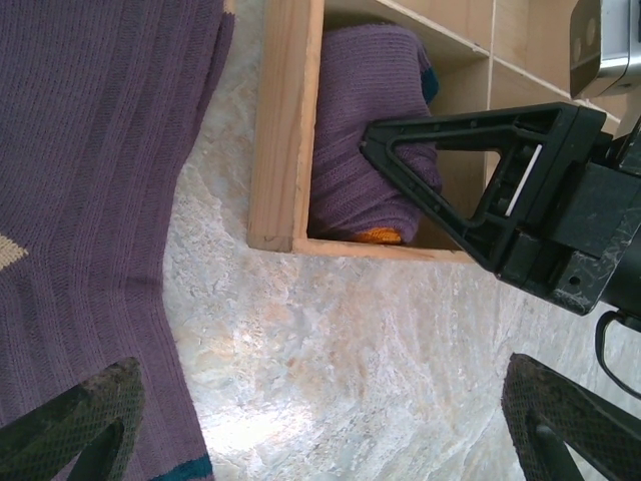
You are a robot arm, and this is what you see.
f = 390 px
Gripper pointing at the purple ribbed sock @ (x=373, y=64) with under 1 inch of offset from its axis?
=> no
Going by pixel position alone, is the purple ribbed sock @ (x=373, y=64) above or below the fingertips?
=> above
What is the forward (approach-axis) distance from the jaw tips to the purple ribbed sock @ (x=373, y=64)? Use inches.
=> about 4.5 inches
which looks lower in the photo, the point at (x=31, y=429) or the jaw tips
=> the point at (x=31, y=429)
